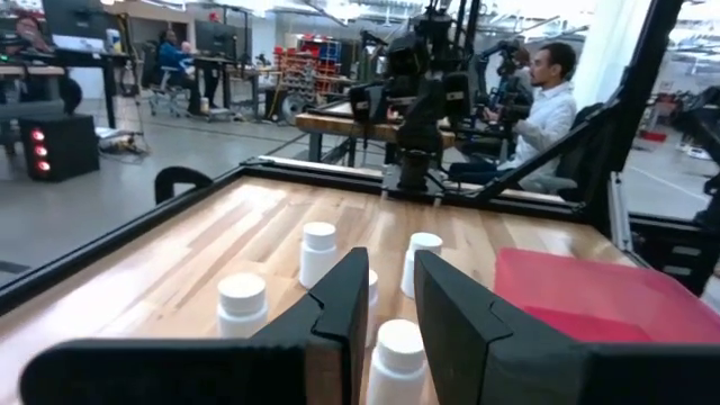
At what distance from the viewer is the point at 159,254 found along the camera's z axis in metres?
0.453

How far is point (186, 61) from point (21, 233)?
3.317 meters

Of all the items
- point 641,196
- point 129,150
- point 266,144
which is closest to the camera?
point 641,196

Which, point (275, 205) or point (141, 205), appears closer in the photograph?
point (275, 205)

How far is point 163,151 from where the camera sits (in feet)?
12.446

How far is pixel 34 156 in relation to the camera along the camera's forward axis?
8.780ft

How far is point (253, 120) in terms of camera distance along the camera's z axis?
534.0cm

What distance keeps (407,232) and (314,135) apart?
49.86 inches

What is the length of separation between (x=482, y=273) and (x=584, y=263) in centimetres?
12.5

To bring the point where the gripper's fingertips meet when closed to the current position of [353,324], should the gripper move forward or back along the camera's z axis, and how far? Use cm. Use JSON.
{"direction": "back", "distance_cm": 3.5}

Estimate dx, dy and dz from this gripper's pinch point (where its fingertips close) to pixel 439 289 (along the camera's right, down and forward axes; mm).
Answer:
(8, 1, -24)

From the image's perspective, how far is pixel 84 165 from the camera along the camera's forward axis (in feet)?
9.716

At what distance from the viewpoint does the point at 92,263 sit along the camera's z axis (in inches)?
16.53

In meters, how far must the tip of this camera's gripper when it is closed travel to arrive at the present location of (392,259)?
0.403

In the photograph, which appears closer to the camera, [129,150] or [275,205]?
[275,205]

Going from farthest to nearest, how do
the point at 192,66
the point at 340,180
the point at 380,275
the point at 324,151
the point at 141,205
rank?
the point at 192,66 → the point at 141,205 → the point at 324,151 → the point at 340,180 → the point at 380,275

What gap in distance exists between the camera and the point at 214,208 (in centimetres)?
60.8

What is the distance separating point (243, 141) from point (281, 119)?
93.6 cm

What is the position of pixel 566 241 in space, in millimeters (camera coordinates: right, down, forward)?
(356, 63, 632)

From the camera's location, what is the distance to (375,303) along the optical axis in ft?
1.080

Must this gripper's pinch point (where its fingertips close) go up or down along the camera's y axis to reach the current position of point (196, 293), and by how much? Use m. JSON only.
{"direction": "down", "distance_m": 0.075}

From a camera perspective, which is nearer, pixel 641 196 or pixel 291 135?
pixel 641 196

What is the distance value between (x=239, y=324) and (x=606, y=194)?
693mm

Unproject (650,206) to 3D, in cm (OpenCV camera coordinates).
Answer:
(246.4, 0.9, 308.2)

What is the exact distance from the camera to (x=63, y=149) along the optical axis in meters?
2.750

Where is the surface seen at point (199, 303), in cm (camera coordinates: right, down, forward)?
(-16.9, 10.1, 37.5)

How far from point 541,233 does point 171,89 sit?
529.3 centimetres
